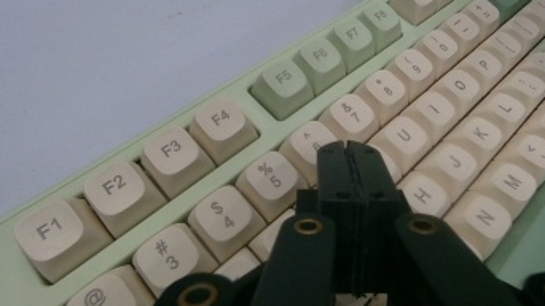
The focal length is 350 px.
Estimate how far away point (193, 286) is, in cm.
6.1
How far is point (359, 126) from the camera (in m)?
0.124
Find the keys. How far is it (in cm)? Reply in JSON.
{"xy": [418, 192], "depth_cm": 11.6}
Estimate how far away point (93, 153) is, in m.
0.151
